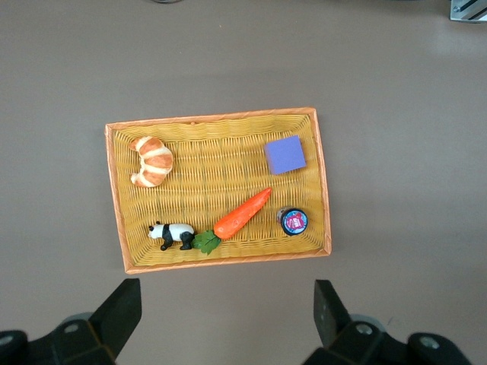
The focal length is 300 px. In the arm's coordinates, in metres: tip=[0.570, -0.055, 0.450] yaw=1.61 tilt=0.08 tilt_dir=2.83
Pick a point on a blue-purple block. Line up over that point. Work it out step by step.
Blue-purple block: pixel (284, 155)
Spot straight below the gripper: (235, 215)
Gap right in the picture ~ 0.096 m
Gap up in the picture ~ 0.113 m
Picture right, in the arm's axes = (cos(yaw), sin(yaw)) = (cos(1.61), sin(1.61)) = (-0.039, 0.999)
Picture up, in the arm's axes = (-sin(yaw), cos(yaw)) = (-0.999, -0.039)
Move = gap right * picture right + gap up * picture up = 0.096 * (-0.039, 0.999) + 0.113 * (-0.999, -0.039) = (-0.117, 0.091) m
Goal = tip + move = (0.570, -0.055) + (-0.117, 0.091) = (0.453, 0.036) m
Distance to move = sqrt((-0.117)**2 + 0.091**2) = 0.148 m
Lined up before moving (within 0.02 m)? 0.148 >= 0.02, so no
